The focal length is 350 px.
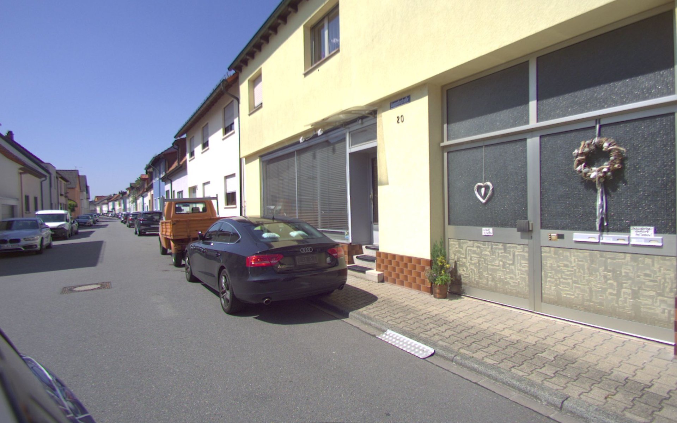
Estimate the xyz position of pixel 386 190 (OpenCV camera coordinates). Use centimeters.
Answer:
(98, -35, 642)

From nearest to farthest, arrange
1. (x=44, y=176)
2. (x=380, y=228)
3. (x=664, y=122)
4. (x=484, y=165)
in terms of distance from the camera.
(x=664, y=122)
(x=484, y=165)
(x=380, y=228)
(x=44, y=176)

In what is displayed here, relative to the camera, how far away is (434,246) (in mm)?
5625

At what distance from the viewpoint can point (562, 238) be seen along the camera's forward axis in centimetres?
421

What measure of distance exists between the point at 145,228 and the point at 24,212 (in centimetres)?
1043

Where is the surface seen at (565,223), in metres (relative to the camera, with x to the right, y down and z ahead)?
(2.74, 0.15, 4.15)

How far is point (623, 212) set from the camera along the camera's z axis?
12.2 feet

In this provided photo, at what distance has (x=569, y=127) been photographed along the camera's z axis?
410 centimetres

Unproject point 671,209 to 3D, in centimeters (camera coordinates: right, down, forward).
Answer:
(327, -1, 341)

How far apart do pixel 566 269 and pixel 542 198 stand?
867 mm

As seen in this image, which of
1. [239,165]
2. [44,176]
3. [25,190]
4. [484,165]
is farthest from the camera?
[44,176]

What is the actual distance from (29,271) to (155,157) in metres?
25.0

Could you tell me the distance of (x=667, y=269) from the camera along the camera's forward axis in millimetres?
3419

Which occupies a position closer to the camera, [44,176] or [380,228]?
[380,228]

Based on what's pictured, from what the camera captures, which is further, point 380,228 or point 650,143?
point 380,228

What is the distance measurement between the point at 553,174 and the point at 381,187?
287cm

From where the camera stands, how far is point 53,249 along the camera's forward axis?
53.3 ft

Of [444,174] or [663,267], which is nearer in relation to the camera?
[663,267]

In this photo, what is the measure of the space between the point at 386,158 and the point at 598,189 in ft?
10.7

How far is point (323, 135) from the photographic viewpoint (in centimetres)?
833

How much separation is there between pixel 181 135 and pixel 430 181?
19753 millimetres

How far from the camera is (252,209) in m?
12.6

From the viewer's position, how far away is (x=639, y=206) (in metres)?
3.62
